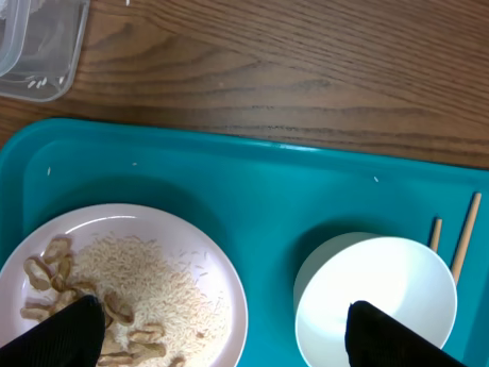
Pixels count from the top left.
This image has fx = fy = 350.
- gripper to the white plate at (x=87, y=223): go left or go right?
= left
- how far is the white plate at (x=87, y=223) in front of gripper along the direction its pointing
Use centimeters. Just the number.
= 14.5
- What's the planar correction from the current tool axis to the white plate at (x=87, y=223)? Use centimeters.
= left: 10.1, down: 6.0
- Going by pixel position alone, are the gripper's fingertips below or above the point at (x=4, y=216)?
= below
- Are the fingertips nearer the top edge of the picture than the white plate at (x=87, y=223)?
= no
